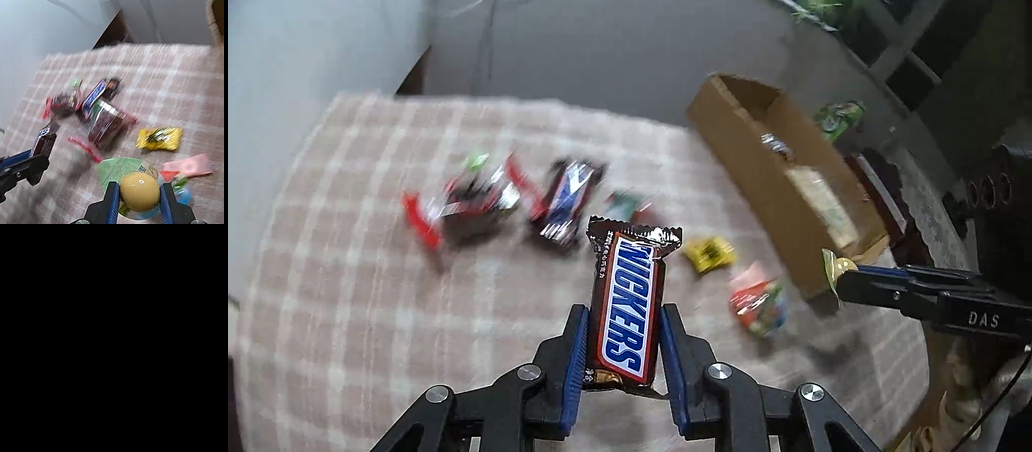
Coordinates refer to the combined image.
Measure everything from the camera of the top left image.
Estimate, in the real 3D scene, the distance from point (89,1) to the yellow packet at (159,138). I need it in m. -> Looks like 0.584 m.
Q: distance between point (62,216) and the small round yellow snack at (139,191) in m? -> Just about 0.169 m.
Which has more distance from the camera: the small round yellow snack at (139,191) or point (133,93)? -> Point (133,93) is the farther one.
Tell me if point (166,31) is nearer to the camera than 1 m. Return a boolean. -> True
